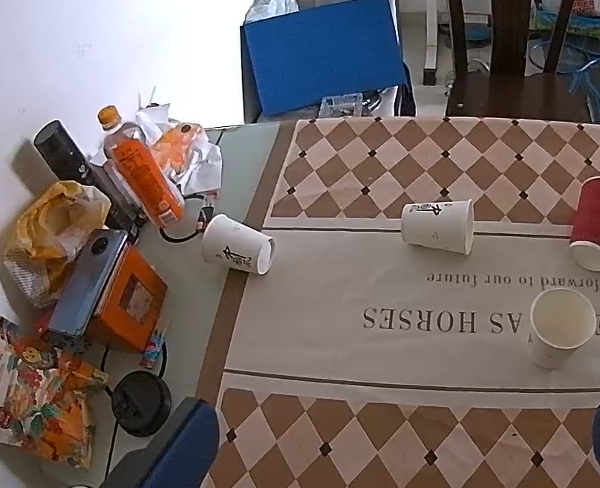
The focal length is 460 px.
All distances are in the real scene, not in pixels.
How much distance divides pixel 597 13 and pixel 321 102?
145.4cm

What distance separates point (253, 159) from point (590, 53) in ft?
5.747

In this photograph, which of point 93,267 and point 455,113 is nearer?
point 93,267

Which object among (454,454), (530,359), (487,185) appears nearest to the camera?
(454,454)

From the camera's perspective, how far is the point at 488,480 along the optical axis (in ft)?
1.380

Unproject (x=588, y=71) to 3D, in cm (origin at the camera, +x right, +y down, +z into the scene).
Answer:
(120.7, -78.5, 159.6)

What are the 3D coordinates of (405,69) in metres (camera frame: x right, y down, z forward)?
(0.306, -0.548, 1.325)

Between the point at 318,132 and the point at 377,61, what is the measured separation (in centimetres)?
59.7

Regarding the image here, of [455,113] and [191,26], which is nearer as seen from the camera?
[191,26]

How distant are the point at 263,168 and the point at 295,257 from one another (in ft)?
0.678

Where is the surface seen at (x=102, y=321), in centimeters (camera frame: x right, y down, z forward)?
(-26.2, 9.5, 55.0)

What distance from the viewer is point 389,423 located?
0.491m

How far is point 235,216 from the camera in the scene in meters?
0.742

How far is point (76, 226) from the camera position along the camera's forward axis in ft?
2.045

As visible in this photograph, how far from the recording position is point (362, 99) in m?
1.295

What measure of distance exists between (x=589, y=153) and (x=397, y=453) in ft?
1.885

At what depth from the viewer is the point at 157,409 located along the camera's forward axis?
21.86 inches

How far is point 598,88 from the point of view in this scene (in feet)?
5.068

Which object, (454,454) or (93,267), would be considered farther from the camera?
(93,267)

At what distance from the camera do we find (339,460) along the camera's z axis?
482 mm

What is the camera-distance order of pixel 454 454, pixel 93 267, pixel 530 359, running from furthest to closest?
pixel 93 267 > pixel 530 359 > pixel 454 454

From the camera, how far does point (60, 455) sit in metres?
0.526

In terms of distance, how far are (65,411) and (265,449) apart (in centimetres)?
29.3
